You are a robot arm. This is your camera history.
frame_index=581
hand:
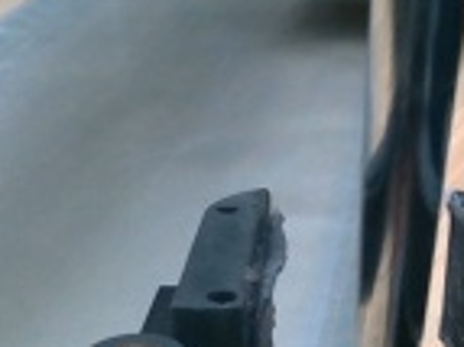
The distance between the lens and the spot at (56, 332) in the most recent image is 23.5 cm.
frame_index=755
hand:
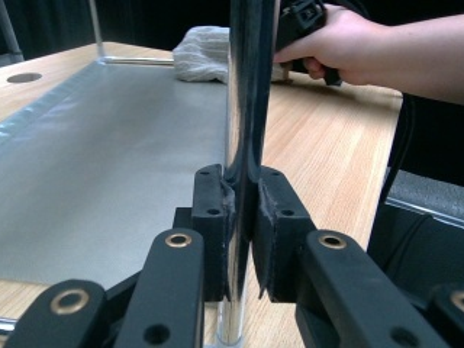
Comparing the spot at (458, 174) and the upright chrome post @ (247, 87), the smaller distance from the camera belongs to the upright chrome post @ (247, 87).
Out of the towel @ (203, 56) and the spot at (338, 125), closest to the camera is the spot at (338, 125).
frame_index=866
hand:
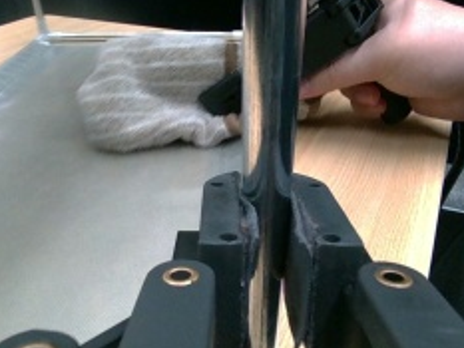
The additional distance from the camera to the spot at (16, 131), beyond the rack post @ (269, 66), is 26.3 cm.
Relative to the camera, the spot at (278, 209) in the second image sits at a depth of 8.1 cm.
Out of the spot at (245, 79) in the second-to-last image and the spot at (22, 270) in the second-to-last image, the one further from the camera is the spot at (22, 270) in the second-to-last image.
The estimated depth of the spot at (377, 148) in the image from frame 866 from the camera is 32.0 cm.
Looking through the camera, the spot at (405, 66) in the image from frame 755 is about 35.7 cm away.
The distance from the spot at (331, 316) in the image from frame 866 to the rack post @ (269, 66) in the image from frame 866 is 4.7 cm.
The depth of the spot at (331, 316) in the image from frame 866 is 7.9 cm.
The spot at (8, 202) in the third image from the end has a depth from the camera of 30.0 cm.
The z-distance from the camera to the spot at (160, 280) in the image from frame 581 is 25.4 cm.
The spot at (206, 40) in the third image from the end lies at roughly 44.3 cm from the camera.
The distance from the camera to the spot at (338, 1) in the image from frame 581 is 49.8 cm.
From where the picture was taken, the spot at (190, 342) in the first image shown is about 7.6 cm away.
